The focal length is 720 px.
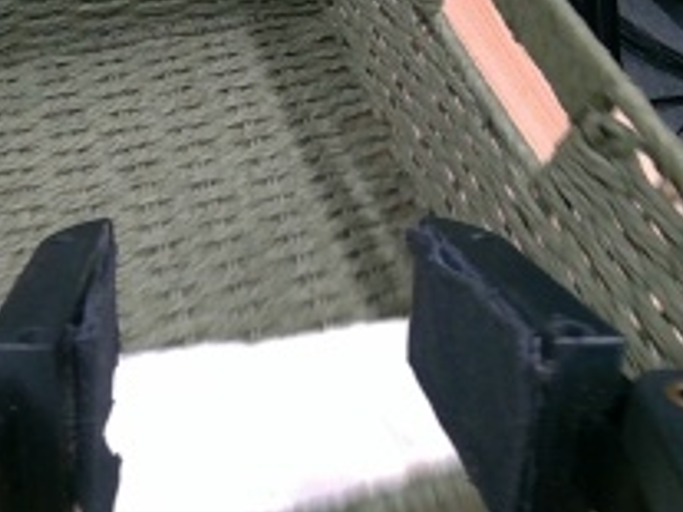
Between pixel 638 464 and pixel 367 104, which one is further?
pixel 367 104

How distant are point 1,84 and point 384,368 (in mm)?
211

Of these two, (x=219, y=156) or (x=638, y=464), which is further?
(x=219, y=156)

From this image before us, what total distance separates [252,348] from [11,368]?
18.6 centimetres

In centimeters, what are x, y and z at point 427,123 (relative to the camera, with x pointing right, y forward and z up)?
(3.3, 29.6, 5.3)

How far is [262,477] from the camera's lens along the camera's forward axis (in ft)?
0.747

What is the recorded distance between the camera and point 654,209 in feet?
0.662

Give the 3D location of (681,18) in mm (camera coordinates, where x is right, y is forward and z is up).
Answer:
(643, 1509, 462)

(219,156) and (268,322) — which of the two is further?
(219,156)

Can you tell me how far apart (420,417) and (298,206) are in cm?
10.0

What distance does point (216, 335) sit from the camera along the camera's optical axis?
263 millimetres

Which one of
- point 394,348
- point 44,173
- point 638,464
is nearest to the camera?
point 638,464

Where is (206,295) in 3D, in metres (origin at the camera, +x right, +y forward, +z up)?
(-0.052, 0.270, -0.015)

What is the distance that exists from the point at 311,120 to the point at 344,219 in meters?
0.056

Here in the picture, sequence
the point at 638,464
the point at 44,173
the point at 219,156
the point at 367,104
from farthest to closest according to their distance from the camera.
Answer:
1. the point at 367,104
2. the point at 219,156
3. the point at 44,173
4. the point at 638,464

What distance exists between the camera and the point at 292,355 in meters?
0.251

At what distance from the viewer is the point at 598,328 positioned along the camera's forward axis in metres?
0.078

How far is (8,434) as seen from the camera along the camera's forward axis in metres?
0.067

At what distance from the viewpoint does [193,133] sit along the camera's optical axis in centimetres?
31.0

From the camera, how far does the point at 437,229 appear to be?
0.101 m

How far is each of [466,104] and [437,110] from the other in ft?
0.066

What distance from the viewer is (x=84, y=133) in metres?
0.299

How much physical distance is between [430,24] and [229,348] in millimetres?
144
